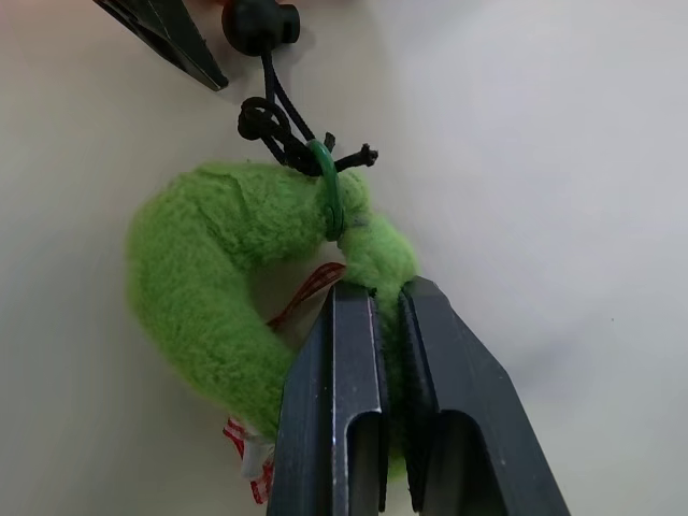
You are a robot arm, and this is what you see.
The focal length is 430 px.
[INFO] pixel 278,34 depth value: 0.121 m
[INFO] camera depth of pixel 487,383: 0.063 m
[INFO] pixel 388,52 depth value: 0.133 m
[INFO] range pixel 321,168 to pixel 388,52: 0.063 m
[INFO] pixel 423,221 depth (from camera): 0.114 m
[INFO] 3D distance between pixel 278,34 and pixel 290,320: 0.082 m
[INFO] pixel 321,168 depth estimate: 0.094 m
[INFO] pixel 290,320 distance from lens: 0.105 m
